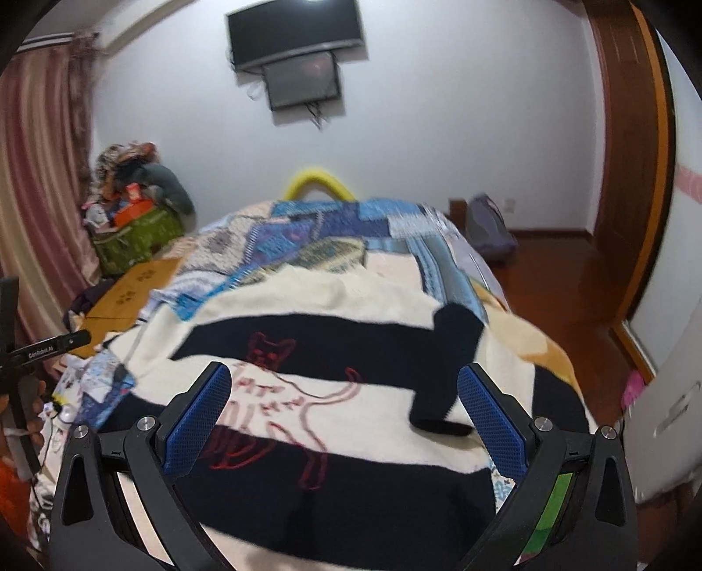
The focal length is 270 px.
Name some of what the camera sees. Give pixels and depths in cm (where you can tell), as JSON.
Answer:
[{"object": "blue patchwork cover", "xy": [316, 229], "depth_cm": 77.8}, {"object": "wall screen", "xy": [298, 48]}, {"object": "yellow arch", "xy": [316, 180], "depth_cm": 151.9}, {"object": "floor", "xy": [545, 282], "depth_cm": 123.6}, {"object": "wooden door", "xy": [628, 145]}]

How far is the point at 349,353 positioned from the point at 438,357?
0.104 meters

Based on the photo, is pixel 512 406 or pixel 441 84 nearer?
pixel 512 406

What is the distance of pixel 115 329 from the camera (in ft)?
1.869

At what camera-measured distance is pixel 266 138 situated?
4.517 ft

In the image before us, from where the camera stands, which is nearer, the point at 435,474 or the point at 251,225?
the point at 435,474

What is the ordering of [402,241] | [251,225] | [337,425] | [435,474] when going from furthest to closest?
1. [251,225]
2. [402,241]
3. [337,425]
4. [435,474]

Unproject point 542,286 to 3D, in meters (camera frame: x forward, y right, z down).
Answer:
(1.210, 1.108, -0.030)

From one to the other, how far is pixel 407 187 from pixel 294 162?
27.47 inches

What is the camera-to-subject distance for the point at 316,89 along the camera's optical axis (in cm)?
114.2

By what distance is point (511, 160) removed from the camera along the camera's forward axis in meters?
1.359

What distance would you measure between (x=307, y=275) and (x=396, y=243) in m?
0.268

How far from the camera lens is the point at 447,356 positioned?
27.2 centimetres

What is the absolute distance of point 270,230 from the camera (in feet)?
2.602

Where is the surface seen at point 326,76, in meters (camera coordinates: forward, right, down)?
(1.096, -0.086, -1.135)

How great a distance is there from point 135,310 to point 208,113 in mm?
1334

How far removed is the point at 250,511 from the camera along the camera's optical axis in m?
0.143

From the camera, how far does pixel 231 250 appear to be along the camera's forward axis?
76.3 cm
